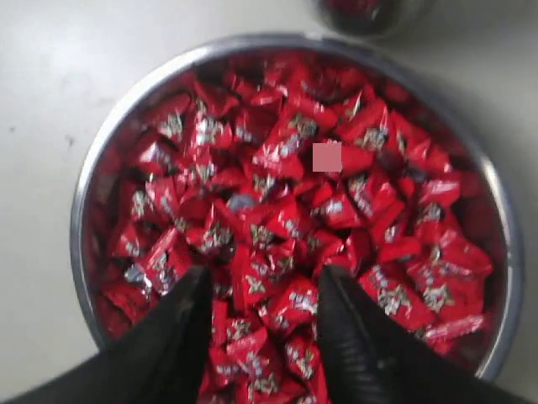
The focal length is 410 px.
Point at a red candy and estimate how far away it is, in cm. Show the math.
Position in the image: (219, 189)
Opposite edges: (92, 227), (490, 227)
Apparent size = 490 - 92 = 398 px
Real size ≈ 21.3 cm
Distance from the camera = focal length * real size / apparent size = 410 * 21.3 / 398 = 21.9 cm
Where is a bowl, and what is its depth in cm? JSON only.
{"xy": [486, 215], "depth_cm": 18.7}
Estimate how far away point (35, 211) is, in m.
0.295
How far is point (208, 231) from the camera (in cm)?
23.7
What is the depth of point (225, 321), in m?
0.238
